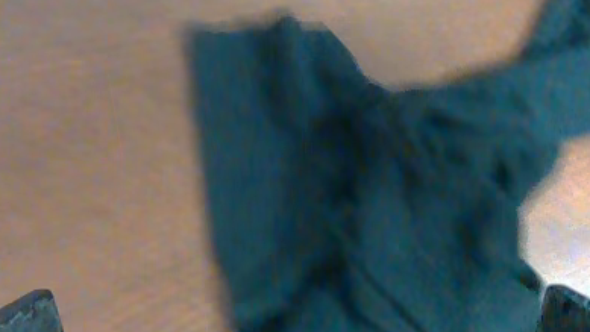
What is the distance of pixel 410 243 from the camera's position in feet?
0.886

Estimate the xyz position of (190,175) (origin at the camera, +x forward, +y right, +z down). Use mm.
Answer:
(294, -62, 5)

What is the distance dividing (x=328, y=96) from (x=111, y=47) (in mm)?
144

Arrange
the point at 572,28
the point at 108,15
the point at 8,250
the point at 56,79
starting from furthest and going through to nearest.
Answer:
the point at 572,28
the point at 108,15
the point at 56,79
the point at 8,250

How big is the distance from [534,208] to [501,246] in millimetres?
94

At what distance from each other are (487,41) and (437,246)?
209mm

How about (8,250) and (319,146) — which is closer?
(8,250)

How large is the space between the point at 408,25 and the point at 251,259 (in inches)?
8.75

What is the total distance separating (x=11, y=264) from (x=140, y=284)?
6.4 centimetres

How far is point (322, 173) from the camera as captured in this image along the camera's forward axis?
12.01 inches

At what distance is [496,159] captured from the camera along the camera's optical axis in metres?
0.345

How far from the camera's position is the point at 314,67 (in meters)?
0.342

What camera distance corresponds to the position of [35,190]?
0.269 metres

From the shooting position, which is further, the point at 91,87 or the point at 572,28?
the point at 572,28

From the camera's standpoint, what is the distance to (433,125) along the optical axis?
0.329 metres

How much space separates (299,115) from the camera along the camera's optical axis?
32.2 centimetres

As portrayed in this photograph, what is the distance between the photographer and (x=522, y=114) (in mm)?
358

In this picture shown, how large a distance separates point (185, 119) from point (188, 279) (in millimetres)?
98

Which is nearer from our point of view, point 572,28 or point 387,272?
point 387,272

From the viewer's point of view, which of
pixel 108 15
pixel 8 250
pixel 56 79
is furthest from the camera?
pixel 108 15

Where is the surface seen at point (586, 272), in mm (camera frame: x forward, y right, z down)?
(340, 202, 74)

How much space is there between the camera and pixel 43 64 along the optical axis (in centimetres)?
29.5

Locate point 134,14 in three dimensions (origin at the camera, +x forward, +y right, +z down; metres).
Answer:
(0.323, -0.107, -0.101)
